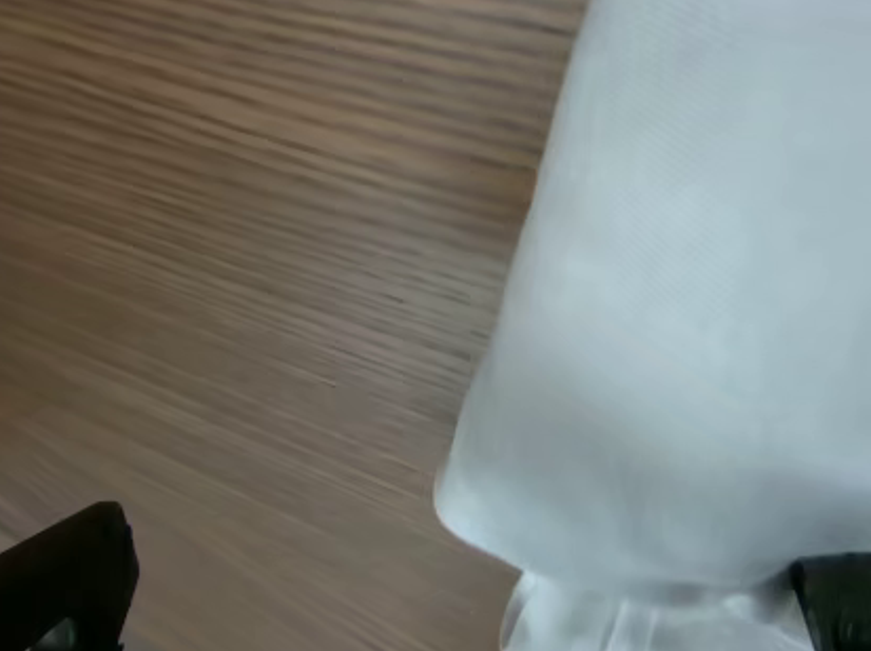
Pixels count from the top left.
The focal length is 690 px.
fingertips to the white fabric at (815, 367) = 4.4 cm right, 2.6 cm up and 0.3 cm forward.
